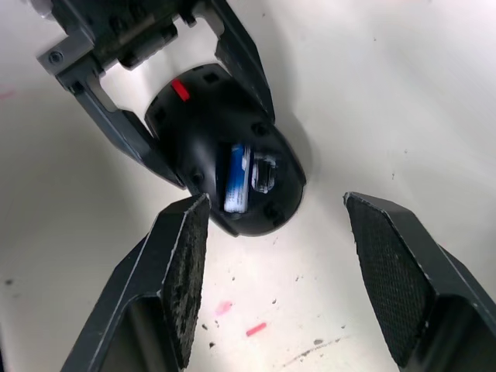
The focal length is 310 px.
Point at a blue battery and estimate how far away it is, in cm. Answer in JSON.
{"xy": [236, 187], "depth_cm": 14.9}
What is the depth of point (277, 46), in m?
0.190
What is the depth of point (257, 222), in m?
0.152
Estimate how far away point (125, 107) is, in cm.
19.7
